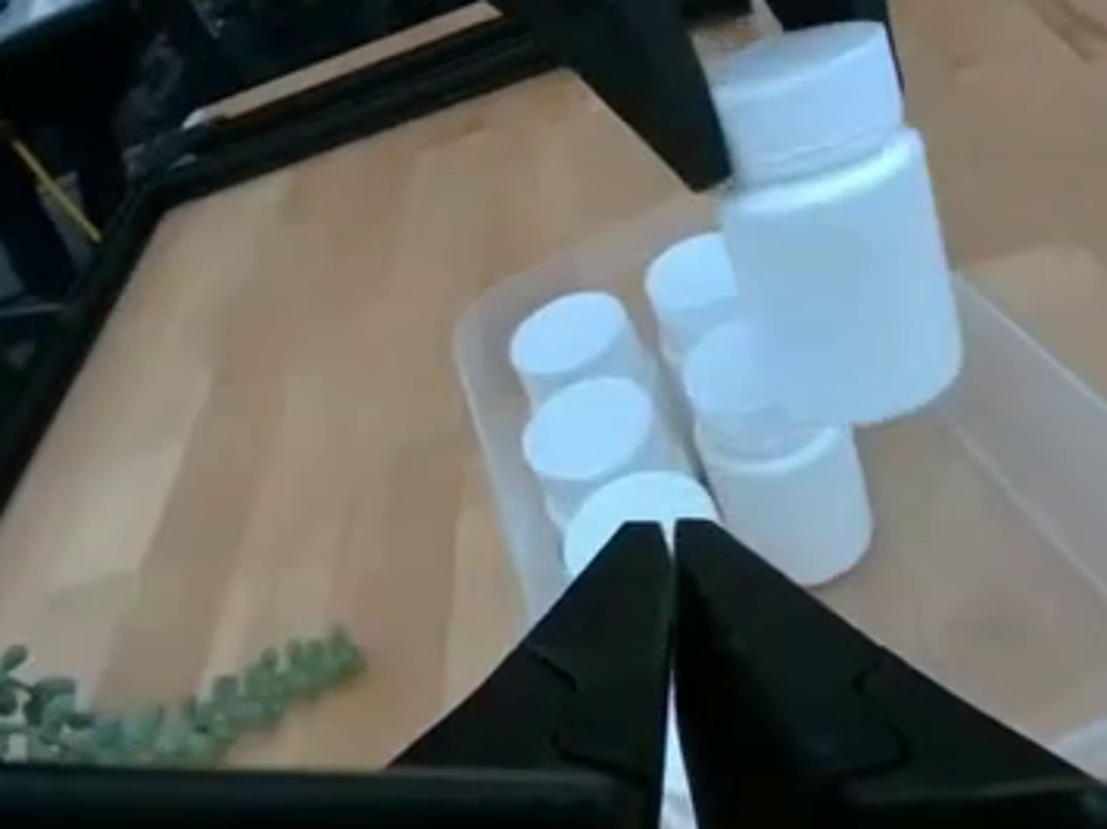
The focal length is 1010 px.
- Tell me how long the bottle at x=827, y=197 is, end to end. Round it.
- I make the bottle at x=827, y=197 about 0.08 meters.
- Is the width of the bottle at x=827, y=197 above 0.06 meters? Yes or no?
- no
